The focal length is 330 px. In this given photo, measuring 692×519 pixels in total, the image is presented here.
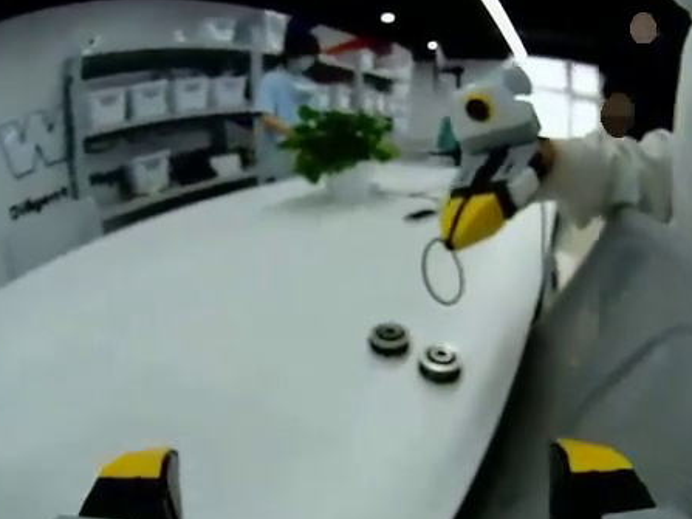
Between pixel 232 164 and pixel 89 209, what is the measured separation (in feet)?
5.88

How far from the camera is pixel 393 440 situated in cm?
22.5

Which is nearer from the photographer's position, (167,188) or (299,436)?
(299,436)

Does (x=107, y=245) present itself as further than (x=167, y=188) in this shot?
No

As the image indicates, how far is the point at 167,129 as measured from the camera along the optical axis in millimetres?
2341

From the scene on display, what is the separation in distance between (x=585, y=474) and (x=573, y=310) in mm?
281

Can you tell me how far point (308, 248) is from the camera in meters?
0.62

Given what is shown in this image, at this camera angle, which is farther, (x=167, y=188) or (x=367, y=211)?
(x=167, y=188)

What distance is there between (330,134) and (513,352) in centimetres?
75.9

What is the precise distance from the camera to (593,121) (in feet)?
11.74

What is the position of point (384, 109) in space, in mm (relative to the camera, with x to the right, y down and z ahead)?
(482, -1975, 3979)

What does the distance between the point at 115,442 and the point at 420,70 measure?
575.2cm

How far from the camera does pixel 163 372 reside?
0.993ft

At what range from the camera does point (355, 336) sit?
35.8 centimetres

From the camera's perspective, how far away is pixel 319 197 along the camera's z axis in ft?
3.59

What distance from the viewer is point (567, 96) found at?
373.1 cm

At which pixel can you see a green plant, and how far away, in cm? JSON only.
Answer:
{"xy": [338, 143], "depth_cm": 88.9}

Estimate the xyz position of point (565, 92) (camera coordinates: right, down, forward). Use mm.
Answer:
(3251, -2670, 3717)
